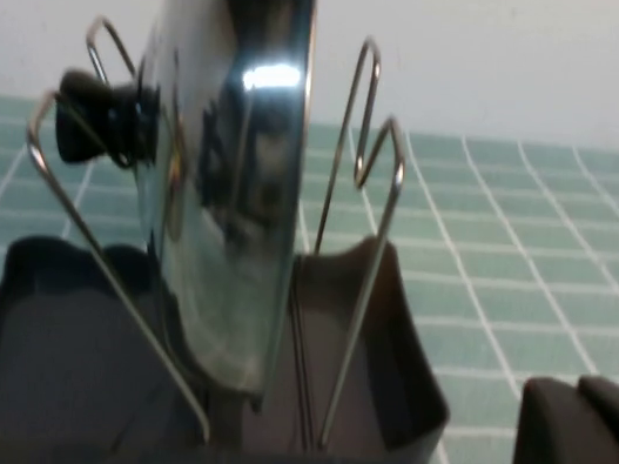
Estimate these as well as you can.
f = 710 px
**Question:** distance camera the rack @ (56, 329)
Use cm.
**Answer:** 36.5 cm

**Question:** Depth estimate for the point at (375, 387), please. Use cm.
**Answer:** 36.6 cm

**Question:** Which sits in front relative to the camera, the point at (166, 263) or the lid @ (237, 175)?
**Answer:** The lid @ (237, 175)

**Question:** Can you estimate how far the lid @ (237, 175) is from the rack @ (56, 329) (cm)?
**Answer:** 21.9 cm

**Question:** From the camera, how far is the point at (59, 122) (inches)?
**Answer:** 10.3 in

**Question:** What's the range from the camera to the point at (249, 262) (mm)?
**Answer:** 198 mm

